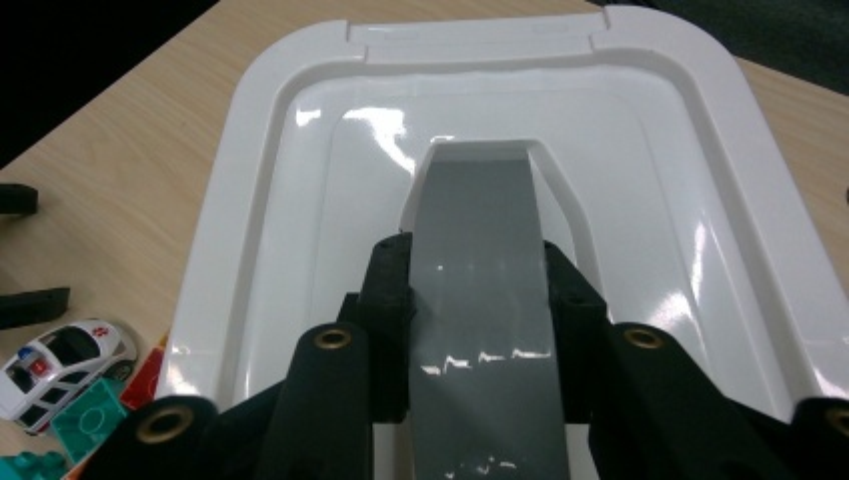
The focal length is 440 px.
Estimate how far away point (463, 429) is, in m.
0.07
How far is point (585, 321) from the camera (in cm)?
7.9
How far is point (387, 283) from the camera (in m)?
0.09
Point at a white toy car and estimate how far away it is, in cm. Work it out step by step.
Location: (83, 353)
Edges: (39, 336), (77, 395)
Size in pixels = √((77 - 39)² + (395 - 336)²) = 70 px
Real size ≈ 3.9 cm
Depth = focal length · real size / size in pixels = 440 · 3.9 / 70 = 24.5 cm
